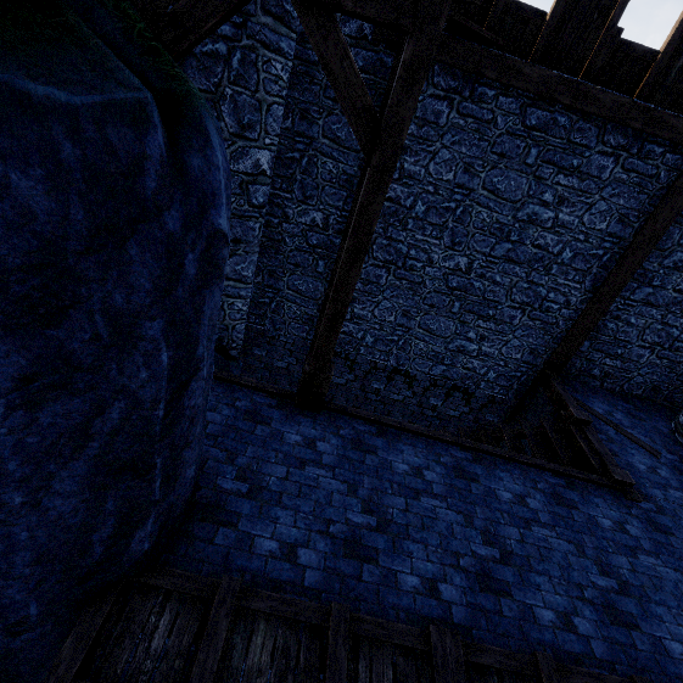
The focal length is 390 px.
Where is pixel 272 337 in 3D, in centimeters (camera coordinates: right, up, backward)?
(-163, 7, -911)

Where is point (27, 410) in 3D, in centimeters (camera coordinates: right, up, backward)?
(-200, -44, -241)

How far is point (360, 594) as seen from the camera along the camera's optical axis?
3.66 meters

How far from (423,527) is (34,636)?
366 cm

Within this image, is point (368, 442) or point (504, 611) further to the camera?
point (368, 442)

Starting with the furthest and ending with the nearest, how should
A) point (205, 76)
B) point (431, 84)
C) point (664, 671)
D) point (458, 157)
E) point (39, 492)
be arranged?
1. point (458, 157)
2. point (431, 84)
3. point (205, 76)
4. point (664, 671)
5. point (39, 492)

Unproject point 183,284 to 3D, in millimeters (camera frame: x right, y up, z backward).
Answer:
(-1269, 453, -3099)

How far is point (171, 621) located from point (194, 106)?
13.5 feet

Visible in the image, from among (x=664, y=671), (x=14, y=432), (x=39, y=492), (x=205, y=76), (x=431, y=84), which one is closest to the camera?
(x=14, y=432)

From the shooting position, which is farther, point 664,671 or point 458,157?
point 458,157

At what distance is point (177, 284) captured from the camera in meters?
3.05

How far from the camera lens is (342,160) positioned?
23.4 feet

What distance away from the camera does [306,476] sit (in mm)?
4629

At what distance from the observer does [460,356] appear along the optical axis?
29.5 feet

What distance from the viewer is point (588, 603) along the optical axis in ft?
14.1

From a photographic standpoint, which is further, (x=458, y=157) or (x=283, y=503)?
(x=458, y=157)

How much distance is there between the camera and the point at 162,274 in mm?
2921

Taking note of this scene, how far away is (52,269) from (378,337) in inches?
277

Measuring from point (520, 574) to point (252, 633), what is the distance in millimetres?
3020

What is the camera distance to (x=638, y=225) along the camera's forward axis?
24.1 ft

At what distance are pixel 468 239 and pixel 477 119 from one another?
1992mm

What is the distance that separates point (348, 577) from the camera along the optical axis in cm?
376

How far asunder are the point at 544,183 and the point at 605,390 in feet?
16.6
